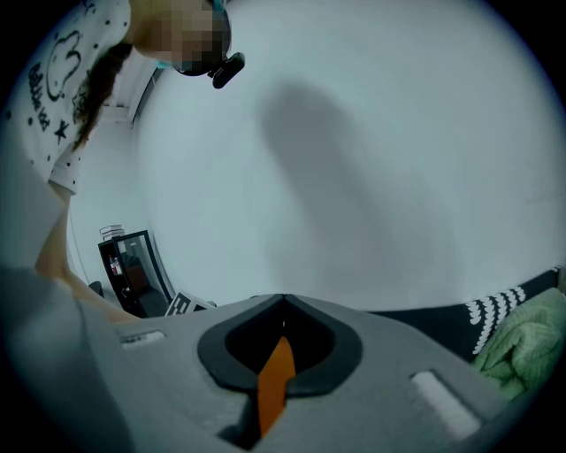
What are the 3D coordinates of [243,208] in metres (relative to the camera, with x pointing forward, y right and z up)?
(0.431, -0.135, 0.063)

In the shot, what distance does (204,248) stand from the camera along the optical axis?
595mm

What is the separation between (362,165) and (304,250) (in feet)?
0.861

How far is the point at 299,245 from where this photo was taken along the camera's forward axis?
374 mm

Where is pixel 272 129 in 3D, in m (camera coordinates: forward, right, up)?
(0.329, -0.032, 0.276)

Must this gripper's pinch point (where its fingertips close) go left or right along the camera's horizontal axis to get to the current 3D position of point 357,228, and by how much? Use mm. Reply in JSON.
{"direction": "right", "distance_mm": 183}

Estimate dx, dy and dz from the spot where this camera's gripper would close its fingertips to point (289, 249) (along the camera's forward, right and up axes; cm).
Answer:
(28.4, 2.3, -1.4)

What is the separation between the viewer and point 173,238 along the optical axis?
77.3cm

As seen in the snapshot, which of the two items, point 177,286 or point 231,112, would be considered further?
point 177,286

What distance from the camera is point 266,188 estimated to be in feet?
1.241

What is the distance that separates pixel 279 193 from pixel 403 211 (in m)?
0.315

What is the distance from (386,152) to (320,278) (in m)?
0.363

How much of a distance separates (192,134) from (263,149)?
1.442 feet

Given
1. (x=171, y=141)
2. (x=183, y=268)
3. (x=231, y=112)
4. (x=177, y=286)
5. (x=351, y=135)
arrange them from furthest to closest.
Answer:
(x=177, y=286) > (x=183, y=268) > (x=171, y=141) > (x=231, y=112) > (x=351, y=135)

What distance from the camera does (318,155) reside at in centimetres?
29.7

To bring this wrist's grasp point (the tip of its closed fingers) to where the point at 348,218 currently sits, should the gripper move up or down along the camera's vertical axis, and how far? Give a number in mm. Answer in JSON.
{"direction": "up", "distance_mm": 73}

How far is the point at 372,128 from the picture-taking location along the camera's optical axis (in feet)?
0.750

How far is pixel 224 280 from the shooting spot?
584mm

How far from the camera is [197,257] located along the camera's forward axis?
65.6 cm

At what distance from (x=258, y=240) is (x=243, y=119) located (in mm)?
403

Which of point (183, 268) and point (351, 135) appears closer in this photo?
point (351, 135)

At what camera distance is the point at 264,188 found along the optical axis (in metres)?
0.381

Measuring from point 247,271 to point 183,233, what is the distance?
502 millimetres

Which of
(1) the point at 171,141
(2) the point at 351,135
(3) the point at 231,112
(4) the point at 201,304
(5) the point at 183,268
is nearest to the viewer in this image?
(4) the point at 201,304

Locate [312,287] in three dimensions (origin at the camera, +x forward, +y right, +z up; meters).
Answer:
(0.385, 0.087, -0.184)

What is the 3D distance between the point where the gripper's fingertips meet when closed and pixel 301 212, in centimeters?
26.5

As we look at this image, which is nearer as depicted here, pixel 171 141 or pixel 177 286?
pixel 171 141
